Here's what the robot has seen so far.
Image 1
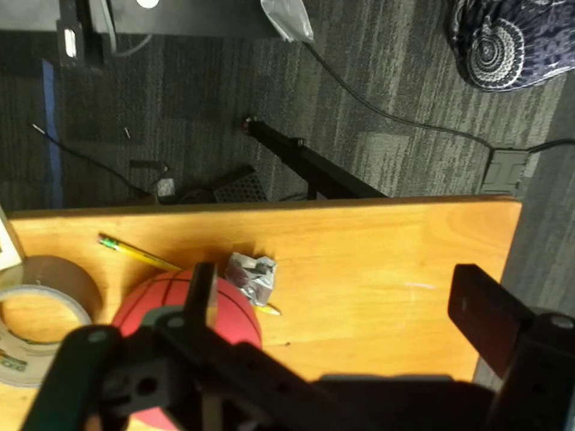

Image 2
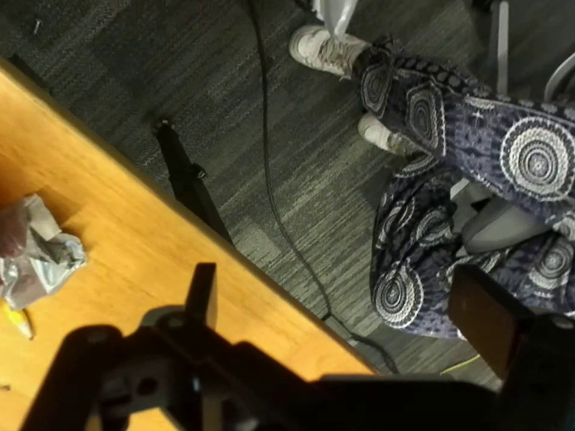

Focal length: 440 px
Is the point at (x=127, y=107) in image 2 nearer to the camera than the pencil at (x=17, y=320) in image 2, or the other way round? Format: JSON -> {"result": "pencil at (x=17, y=320) in image 2"}
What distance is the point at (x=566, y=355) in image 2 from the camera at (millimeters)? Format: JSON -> {"result_mm": 102}
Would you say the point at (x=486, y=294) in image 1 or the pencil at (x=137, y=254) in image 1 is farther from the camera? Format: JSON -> {"result": "pencil at (x=137, y=254) in image 1"}
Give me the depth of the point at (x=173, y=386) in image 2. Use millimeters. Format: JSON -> {"result_mm": 113}
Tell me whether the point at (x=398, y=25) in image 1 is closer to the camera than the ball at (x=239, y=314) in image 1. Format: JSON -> {"result": false}
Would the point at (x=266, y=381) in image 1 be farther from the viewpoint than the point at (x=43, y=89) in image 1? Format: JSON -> {"result": false}
